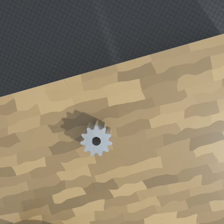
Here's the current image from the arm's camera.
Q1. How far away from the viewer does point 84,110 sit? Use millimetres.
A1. 225 mm

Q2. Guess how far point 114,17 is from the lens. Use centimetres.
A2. 97.8 cm

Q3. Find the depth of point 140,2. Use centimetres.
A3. 96.8 cm

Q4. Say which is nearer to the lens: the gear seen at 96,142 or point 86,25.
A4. the gear seen at 96,142

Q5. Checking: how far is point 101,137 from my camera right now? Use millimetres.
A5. 209 mm

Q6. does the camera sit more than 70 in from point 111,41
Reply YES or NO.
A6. NO

